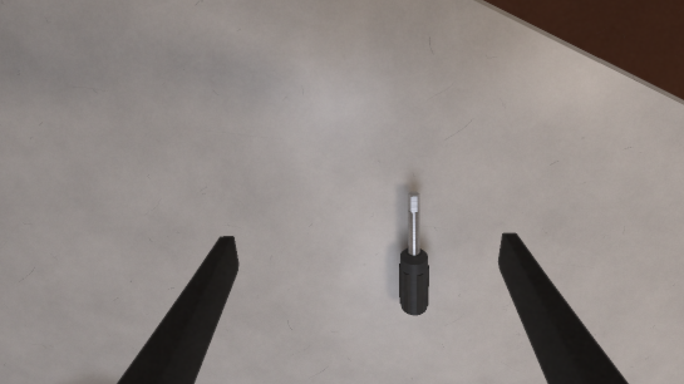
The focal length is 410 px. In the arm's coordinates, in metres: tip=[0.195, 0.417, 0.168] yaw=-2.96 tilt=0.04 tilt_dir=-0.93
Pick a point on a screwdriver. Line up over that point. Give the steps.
Screwdriver: at (413, 264)
Where the gripper would land: (370, 126)
Error right in the image ≈ 0.023 m
Error up in the image ≈ -0.075 m
Image right, in the arm's axes = (cos(yaw), sin(yaw)) = (cos(-2.96), sin(-2.96)) = (-0.984, -0.181)
Image up, in the arm's axes = (-sin(yaw), cos(yaw)) = (0.181, -0.984)
Move = error right * image right + error up * image up = 0.023 * (-0.984, -0.181) + (-0.075) * (0.181, -0.984) = (-0.036, 0.070) m
New position = tip + move = (0.195, 0.417) + (-0.036, 0.070) = (0.159, 0.487) m
Length of the move = sqrt((-0.036)^2 + 0.070^2) = 0.079 m
Lined up already (within 0.02 m)? 0.079 >= 0.02, so no
